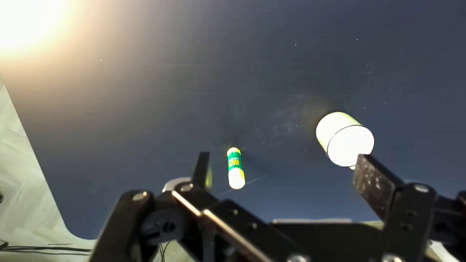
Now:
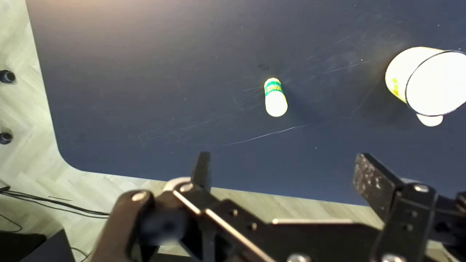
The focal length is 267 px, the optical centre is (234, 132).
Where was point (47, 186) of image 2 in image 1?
[45, 235]
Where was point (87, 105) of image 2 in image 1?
[86, 190]
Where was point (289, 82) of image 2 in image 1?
[246, 148]
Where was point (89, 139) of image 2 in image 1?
[92, 215]
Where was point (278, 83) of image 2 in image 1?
[237, 153]
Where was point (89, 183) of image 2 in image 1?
hidden
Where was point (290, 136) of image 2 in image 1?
[255, 185]
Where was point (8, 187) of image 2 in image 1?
[6, 243]
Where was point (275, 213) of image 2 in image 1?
hidden
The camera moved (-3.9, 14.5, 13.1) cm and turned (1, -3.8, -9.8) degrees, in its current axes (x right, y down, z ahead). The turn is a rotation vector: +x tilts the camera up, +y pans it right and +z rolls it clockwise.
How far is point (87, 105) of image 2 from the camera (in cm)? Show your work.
Same point in image 1: (86, 190)
Lens distortion: small
Without the rotation = (86, 190) rotated by (-1, 3.8, 9.8) degrees = (100, 169)
Shift in y = 169 − 105 = 64 px
Pixels from centre = 169 − 132 = 37 px
Depth = (focal length × move down − pixels from centre × move ahead) ÷ shift = (267 × 14.5 − 37 × 13.1) ÷ 64 = (3871.5 − 484.7) ÷ 64 = 3386.8 ÷ 64 = 52.9 cm
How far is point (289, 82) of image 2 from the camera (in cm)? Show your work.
Same point in image 1: (246, 148)
Lens distortion: small
Without the rotation = (246, 148) rotated by (-1, 3.8, 9.8) degrees = (260, 156)
Shift in y = 156 − 82 = 74 px
Pixels from centre = 156 − 132 = 24 px
Depth = (focal length × move down − pixels from centre × move ahead) ÷ shift = (267 × 14.5 − 24 × 13.1) ÷ 74 = (3871.5 − 314.4) ÷ 74 = 3557.1 ÷ 74 = 48.1 cm
